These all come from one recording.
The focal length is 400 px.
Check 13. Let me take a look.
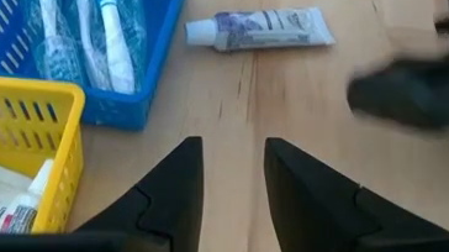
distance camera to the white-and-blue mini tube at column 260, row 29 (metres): 0.260
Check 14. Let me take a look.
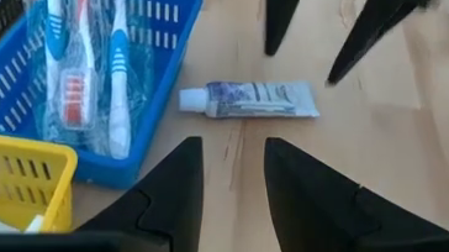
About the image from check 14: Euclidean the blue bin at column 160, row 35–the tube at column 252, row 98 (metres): 0.094
